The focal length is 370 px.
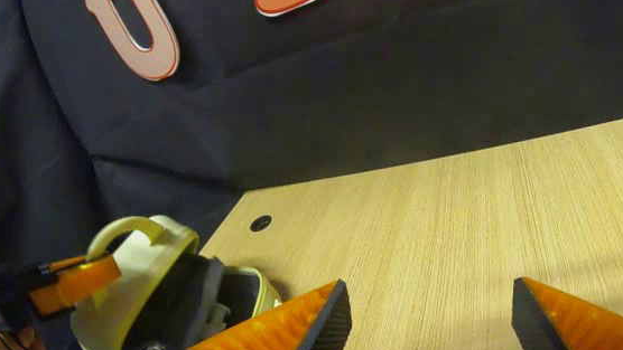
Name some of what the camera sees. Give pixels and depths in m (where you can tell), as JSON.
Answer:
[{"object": "light wooden table", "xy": [552, 246], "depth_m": 0.360}, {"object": "small pale-yellow suitcase", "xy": [140, 276]}]

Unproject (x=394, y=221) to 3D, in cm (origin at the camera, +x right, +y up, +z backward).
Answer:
(12.9, -8.6, -55.5)

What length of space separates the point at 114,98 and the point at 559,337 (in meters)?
0.881

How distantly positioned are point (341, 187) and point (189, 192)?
412 millimetres

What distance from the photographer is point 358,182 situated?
0.695m

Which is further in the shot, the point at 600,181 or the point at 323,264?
the point at 323,264

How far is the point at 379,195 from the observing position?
2.069ft

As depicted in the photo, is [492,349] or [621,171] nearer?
[492,349]

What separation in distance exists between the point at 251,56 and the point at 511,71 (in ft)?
1.346

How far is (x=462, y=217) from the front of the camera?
486mm

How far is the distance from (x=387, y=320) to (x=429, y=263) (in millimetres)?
107

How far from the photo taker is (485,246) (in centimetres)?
42.3

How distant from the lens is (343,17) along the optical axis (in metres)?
0.458

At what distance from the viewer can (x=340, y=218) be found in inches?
24.87

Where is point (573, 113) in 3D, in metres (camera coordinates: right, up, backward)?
(0.412, 0.106, -0.455)

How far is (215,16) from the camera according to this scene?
519 mm

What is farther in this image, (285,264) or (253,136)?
(253,136)

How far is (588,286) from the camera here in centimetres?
29.1
